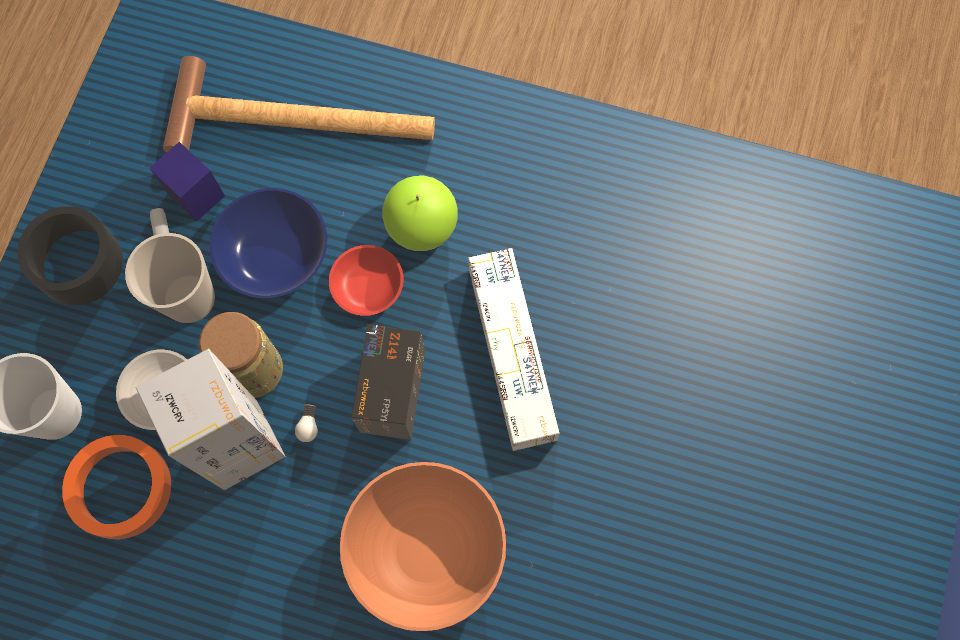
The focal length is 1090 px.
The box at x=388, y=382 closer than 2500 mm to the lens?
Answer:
Yes.
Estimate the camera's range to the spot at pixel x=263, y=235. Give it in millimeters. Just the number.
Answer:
1165
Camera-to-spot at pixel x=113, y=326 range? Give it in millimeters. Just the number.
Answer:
1141
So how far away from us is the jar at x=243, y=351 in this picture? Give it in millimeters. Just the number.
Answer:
1014
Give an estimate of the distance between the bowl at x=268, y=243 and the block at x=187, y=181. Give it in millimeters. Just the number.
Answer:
106
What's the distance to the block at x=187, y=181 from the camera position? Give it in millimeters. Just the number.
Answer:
1119
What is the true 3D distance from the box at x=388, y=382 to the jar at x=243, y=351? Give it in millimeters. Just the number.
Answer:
139
